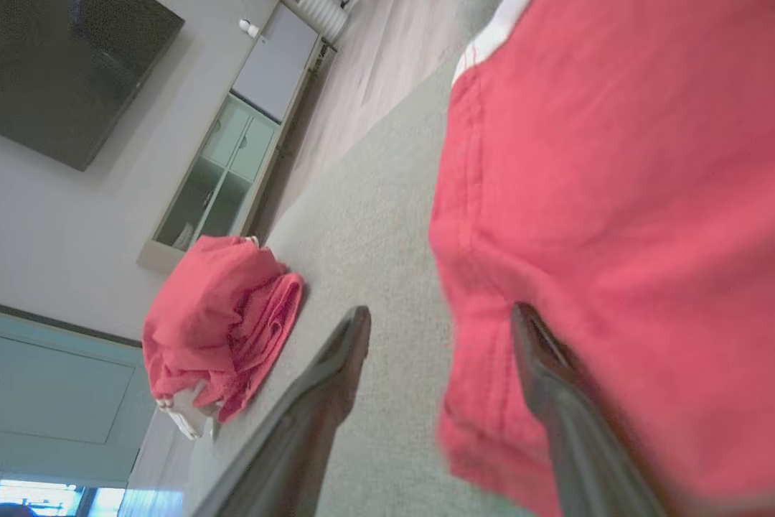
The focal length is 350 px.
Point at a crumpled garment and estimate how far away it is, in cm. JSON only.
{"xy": [220, 316], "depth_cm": 29.2}
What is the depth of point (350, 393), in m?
0.087
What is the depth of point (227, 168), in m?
1.921
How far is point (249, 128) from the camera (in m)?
2.049
